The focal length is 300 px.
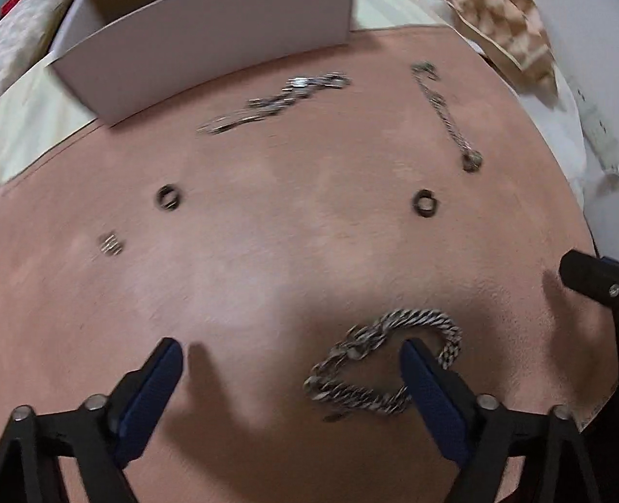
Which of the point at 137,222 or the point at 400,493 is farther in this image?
the point at 137,222

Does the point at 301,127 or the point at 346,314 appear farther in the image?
the point at 301,127

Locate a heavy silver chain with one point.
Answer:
(378, 361)

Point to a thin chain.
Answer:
[445,117]

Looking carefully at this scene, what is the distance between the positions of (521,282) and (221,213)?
16.3cm

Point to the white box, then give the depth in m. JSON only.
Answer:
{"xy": [210, 29], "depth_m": 0.124}

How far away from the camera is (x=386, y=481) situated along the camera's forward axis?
0.352ft

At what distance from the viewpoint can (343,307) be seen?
5.07 inches

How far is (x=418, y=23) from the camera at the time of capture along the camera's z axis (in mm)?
183

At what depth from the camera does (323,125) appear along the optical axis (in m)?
0.15

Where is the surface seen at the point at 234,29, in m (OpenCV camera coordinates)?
(-0.040, -0.127, 0.131)

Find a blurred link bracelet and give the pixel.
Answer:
(273, 103)

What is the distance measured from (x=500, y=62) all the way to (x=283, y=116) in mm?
617

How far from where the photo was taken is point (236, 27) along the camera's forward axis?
5.11 inches

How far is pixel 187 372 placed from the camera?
12.0cm

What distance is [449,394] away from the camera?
75 millimetres

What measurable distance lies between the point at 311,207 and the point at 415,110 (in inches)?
3.61

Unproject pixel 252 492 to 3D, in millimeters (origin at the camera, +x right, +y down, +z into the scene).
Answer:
(-25, 115, 105)

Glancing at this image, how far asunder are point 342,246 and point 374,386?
0.07 m

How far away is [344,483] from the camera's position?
107mm

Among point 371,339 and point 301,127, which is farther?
point 301,127

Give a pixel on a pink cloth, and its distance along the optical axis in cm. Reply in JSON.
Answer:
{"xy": [288, 238], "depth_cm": 13.6}
